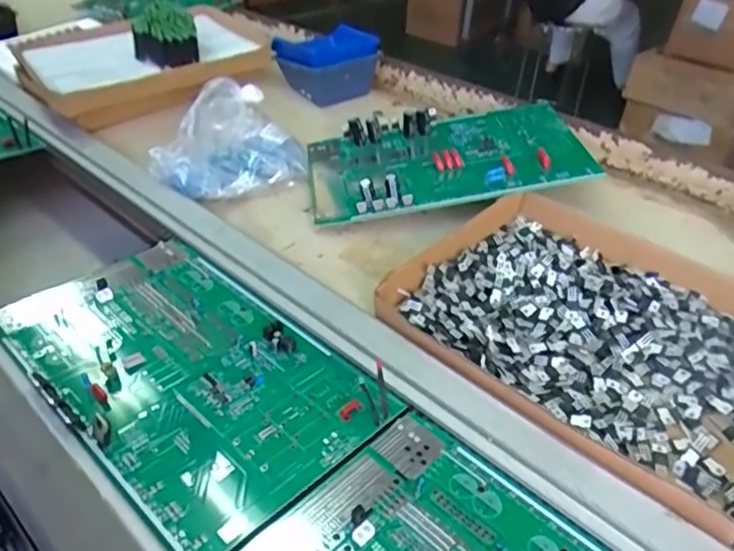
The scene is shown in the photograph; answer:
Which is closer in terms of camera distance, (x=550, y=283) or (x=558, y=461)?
(x=558, y=461)

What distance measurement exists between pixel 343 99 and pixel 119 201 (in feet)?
1.245

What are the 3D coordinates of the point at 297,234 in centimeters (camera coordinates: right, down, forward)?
(-7.3, -4.2, 63.7)

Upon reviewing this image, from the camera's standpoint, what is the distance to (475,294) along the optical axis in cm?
55.1

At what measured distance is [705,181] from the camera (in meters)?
0.685

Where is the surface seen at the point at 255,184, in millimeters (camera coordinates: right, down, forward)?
(-129, -105, 707)

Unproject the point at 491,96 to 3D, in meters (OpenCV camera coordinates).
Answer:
(0.169, -0.242, 0.830)

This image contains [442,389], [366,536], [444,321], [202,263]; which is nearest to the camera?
[366,536]

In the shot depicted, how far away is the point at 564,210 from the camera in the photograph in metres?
0.641

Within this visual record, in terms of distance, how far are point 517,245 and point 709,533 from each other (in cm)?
30.4

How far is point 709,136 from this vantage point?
2.472 meters

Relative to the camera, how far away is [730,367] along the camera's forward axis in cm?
47.8

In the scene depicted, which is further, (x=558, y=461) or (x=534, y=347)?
(x=534, y=347)

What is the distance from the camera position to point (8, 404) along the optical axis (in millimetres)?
434

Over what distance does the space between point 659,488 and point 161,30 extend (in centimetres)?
90.6

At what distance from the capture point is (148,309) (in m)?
0.540

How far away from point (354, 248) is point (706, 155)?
2.394 metres

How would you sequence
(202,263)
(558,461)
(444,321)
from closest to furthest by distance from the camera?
(558,461), (444,321), (202,263)

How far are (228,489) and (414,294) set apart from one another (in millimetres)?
243

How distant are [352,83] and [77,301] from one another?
1.774 feet

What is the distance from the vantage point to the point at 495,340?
502 millimetres

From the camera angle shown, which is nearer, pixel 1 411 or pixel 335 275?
pixel 1 411

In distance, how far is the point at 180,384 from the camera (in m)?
0.469
